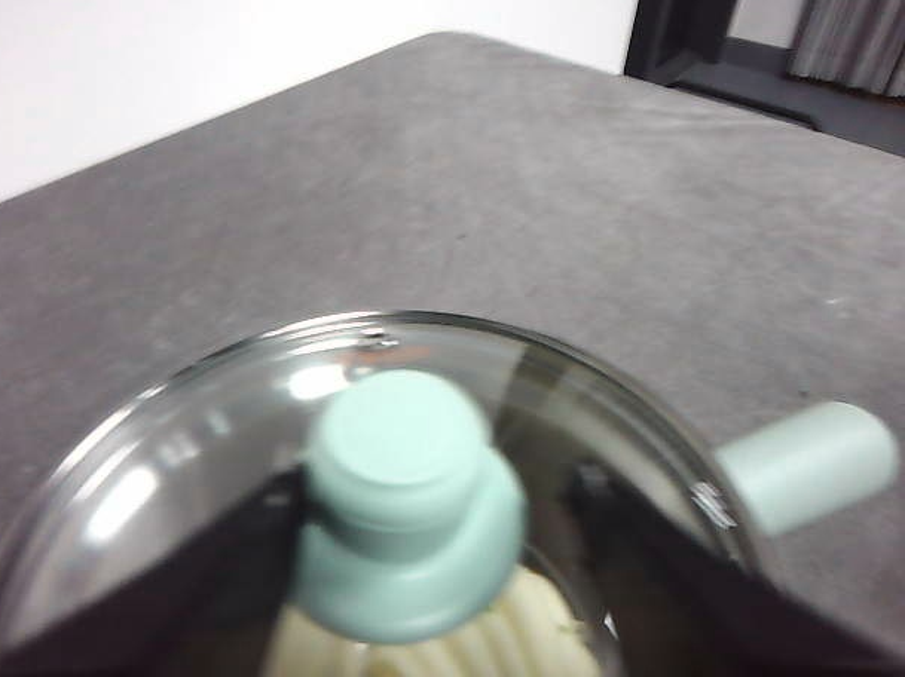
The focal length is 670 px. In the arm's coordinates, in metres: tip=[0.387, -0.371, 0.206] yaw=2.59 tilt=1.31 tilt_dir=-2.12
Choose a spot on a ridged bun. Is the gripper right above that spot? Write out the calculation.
Ridged bun: at (445, 652)
Going straight down, the gripper lands at: (445, 483)
Offset right in the picture: about -0.001 m
Offset up in the picture: about -0.006 m
Picture right, in the arm's axes = (cos(yaw), sin(yaw)) = (cos(2.59), sin(2.59)) = (-0.852, 0.524)
Picture up, in the arm's axes = (-sin(yaw), cos(yaw)) = (-0.524, -0.852)
Move = offset right * picture right + offset up * picture up = -0.001 * (-0.852, 0.524) + (-0.006) * (-0.524, -0.852) = (0.004, 0.005) m
Target = tip + move = (0.387, -0.371) + (0.004, 0.005) = (0.391, -0.366) m
Distance to move = sqrt(0.004^2 + 0.005^2) = 0.006 m
Lined up (within 0.02 m)? 0.006 < 0.02, so yes
